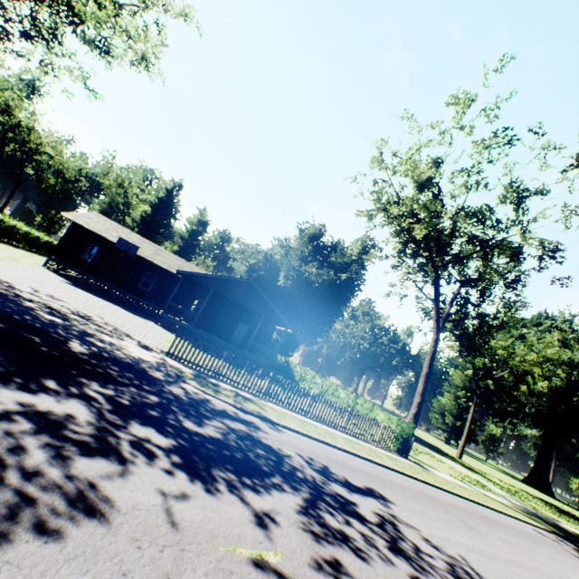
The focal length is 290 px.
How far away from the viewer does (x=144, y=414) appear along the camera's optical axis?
19.8ft

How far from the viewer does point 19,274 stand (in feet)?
49.9

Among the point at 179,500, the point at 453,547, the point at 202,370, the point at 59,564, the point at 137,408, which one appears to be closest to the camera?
the point at 59,564

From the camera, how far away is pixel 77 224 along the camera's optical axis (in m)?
25.0

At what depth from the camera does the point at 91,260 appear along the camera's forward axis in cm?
3381

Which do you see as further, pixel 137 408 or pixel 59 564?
pixel 137 408

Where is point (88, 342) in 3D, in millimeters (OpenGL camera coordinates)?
(-6307, -1658, -9070)

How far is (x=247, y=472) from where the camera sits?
573 cm

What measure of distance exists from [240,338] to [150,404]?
23437 mm

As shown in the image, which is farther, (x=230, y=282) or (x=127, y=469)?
(x=230, y=282)

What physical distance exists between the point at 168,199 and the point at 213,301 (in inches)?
1536

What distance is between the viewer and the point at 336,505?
20.4 ft

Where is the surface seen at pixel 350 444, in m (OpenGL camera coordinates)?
(2.69, -6.83, -12.75)

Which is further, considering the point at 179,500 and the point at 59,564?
the point at 179,500

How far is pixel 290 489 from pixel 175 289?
19869 millimetres

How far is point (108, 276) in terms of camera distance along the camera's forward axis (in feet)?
84.4

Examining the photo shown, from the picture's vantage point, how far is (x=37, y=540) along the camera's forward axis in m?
2.58

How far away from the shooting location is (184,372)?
1102 centimetres

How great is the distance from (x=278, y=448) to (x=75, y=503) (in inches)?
225

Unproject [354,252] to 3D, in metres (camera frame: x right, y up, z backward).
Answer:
(9.67, 5.48, -43.28)

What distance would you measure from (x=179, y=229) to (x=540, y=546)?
6775 cm

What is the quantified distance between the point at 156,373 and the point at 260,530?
656 cm

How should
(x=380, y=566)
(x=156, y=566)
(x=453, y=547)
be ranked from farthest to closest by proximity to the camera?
1. (x=453, y=547)
2. (x=380, y=566)
3. (x=156, y=566)
